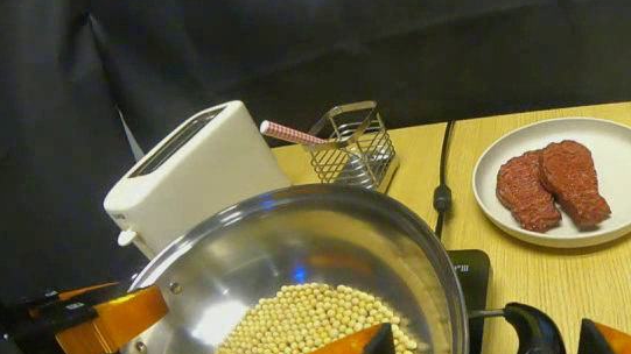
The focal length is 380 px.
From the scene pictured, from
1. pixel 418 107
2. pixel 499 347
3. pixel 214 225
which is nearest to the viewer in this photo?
pixel 499 347

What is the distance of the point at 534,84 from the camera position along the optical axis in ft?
1.415

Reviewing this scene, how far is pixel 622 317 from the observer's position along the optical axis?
0.582 ft

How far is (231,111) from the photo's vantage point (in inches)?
17.14

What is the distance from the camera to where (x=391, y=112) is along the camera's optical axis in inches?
21.92

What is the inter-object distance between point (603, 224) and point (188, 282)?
356mm

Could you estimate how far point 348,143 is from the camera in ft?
1.305

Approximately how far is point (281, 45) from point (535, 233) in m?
0.480

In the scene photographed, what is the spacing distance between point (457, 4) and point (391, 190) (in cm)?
28.3

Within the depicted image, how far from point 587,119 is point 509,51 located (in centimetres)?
15.9

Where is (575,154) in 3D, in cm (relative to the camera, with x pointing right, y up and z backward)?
(23.5, 2.5, -28.1)

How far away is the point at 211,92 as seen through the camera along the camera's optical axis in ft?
2.259

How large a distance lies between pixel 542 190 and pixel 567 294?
0.114m

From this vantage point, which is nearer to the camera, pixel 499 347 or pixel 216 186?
pixel 499 347

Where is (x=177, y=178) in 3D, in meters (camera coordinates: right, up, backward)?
(-0.152, -0.002, -0.389)

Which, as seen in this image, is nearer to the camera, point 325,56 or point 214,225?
point 214,225

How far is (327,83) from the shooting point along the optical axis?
0.570m

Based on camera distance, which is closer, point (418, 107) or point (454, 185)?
point (454, 185)

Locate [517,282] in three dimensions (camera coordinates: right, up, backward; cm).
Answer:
(15.1, -9.7, -25.1)

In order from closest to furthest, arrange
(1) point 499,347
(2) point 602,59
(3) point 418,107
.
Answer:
(1) point 499,347
(2) point 602,59
(3) point 418,107

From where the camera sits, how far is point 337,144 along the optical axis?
15.74 inches

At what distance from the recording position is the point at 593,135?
0.321 meters

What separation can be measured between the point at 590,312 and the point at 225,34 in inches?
25.91
